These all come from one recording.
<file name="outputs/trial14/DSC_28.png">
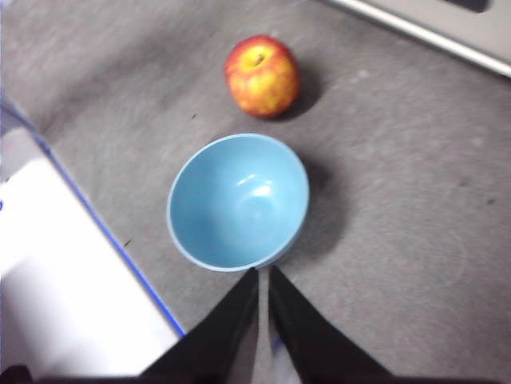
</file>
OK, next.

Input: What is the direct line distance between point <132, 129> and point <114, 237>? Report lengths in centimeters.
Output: 13.4
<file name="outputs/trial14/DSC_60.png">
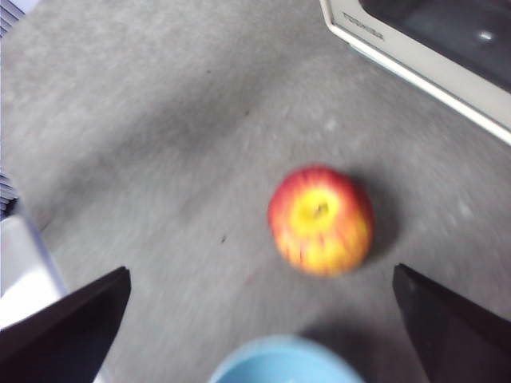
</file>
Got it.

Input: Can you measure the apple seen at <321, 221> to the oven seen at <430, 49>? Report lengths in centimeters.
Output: 13.3
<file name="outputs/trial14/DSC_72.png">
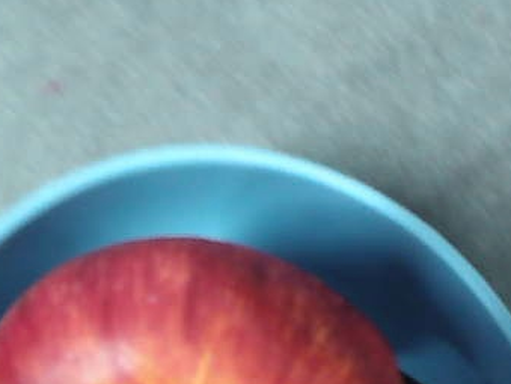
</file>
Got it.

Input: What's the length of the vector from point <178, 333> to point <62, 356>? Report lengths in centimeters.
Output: 1.6
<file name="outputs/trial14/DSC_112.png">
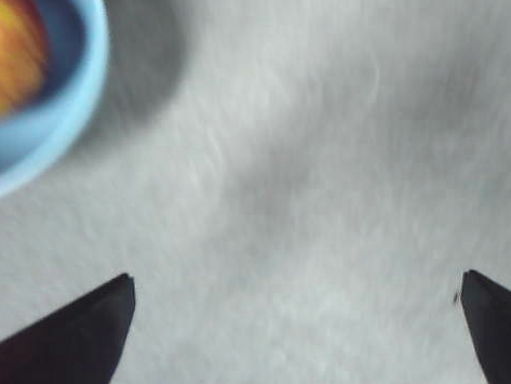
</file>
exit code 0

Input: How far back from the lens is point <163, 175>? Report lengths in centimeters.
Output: 22.7
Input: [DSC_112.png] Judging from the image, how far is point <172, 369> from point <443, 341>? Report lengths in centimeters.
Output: 13.1
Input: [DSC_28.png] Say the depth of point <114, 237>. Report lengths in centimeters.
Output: 37.6
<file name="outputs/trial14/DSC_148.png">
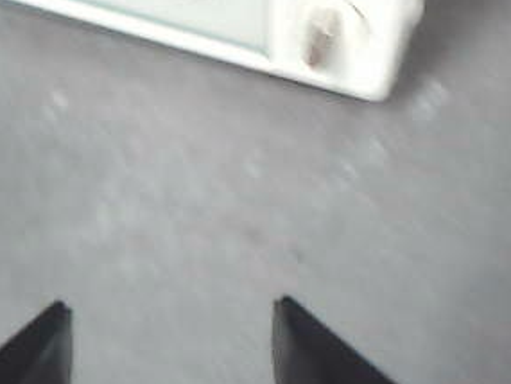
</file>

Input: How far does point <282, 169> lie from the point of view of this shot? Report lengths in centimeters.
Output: 45.2
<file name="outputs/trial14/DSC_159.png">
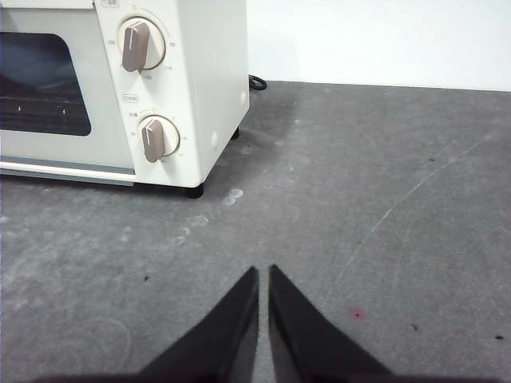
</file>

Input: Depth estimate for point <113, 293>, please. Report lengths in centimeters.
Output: 26.5
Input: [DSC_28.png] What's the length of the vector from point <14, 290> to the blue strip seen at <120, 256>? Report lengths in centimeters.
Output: 12.8
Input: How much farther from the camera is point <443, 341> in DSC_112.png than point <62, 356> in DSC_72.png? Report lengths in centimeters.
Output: 15.4
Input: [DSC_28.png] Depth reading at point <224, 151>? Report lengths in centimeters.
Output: 32.7
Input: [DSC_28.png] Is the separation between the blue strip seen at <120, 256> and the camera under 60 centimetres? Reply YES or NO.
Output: YES.
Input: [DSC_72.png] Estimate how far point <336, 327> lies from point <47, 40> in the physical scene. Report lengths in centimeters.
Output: 13.7
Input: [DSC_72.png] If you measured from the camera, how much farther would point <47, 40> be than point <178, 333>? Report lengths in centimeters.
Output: 10.9
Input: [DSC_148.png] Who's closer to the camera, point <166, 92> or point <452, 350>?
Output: point <452, 350>
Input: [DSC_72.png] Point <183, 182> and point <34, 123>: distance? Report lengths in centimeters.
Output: 7.6
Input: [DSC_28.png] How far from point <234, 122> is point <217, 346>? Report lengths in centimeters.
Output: 33.8
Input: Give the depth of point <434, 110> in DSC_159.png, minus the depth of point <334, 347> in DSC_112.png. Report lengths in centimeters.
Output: 33.4
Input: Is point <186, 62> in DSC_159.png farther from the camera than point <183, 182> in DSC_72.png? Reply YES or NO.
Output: YES.
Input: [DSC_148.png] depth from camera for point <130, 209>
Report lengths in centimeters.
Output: 43.8
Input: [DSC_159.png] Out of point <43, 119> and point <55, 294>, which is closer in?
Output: point <55, 294>
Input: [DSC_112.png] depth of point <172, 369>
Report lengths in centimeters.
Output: 23.1
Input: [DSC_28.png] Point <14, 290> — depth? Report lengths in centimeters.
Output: 38.3
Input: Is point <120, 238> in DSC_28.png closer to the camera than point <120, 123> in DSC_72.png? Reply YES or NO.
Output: NO.
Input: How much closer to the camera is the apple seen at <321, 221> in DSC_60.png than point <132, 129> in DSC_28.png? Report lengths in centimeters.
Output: 20.2
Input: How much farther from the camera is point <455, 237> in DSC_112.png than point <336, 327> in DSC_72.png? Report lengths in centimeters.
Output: 14.3
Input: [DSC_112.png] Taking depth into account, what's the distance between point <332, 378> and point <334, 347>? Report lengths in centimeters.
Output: 1.5
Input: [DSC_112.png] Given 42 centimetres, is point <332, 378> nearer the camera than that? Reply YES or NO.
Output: YES.
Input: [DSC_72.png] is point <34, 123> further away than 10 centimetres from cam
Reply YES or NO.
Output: YES.
